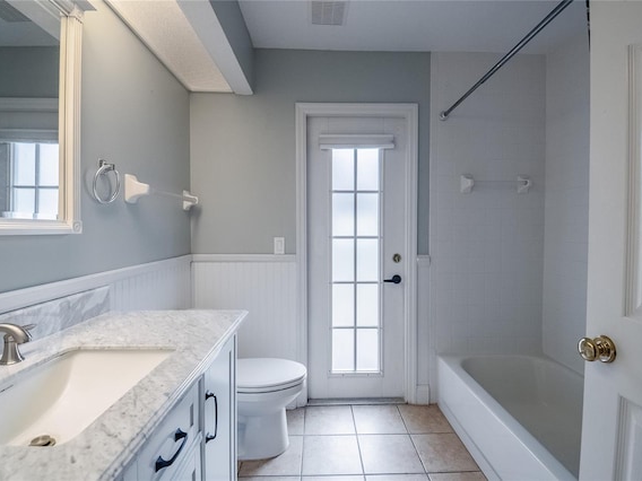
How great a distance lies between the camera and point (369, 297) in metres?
2.27

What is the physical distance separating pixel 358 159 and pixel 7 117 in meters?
1.76

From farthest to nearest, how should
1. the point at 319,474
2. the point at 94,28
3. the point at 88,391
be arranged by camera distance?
the point at 319,474 > the point at 94,28 > the point at 88,391

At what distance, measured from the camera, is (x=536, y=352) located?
2238 millimetres

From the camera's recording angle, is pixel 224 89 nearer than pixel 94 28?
No

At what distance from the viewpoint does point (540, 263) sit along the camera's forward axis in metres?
2.23

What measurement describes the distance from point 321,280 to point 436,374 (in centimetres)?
100

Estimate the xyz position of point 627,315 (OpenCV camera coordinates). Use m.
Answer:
(0.70, 0.17, 0.75)

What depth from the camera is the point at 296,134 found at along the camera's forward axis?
2142 mm

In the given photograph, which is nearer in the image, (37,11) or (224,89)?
(37,11)

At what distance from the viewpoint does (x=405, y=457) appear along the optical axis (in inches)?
67.3

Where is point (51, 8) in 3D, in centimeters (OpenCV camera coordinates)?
(-83, -72, 101)

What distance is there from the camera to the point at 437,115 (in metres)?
2.18

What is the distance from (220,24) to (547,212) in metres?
2.22

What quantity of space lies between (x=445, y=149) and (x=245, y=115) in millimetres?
1339

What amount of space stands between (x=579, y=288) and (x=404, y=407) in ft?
4.27

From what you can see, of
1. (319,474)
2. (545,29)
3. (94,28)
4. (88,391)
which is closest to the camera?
(88,391)

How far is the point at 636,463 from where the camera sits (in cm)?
73

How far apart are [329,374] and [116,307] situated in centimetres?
142

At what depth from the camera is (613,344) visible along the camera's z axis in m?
0.77

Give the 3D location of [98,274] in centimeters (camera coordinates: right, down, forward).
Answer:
(-83, 13, 123)

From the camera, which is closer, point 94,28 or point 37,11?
point 37,11

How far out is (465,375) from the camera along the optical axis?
1917mm
